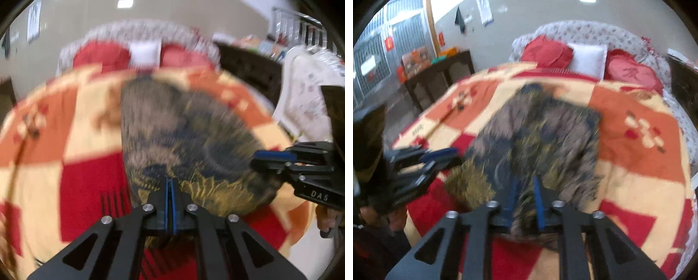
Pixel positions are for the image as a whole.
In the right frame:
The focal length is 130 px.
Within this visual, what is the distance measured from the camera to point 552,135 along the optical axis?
0.22m

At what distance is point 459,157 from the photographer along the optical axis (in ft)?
0.58

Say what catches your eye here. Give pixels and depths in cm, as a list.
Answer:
- dark patterned garment (547,133): 22.7 cm
- dark side table (438,67): 121.4 cm
- white pillow (587,58): 61.5 cm

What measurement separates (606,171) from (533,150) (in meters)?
0.15

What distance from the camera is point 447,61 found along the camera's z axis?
4.242 feet

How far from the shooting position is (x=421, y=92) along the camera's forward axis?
165.0 cm

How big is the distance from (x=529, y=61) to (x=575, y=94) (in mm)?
614

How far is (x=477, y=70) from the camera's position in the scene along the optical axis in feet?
5.67

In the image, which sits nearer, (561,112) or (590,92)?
(561,112)

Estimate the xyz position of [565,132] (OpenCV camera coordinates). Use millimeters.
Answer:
(72, -21, 230)

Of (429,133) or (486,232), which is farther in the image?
(429,133)

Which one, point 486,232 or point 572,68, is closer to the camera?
point 486,232

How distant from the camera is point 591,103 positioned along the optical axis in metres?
0.29

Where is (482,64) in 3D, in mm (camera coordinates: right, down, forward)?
(-621, -1163, 1602)

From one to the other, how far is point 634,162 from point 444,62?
2.01m

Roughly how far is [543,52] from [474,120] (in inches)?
25.43

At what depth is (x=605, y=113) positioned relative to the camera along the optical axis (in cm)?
27.0

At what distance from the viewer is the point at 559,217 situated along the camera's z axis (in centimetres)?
6.9
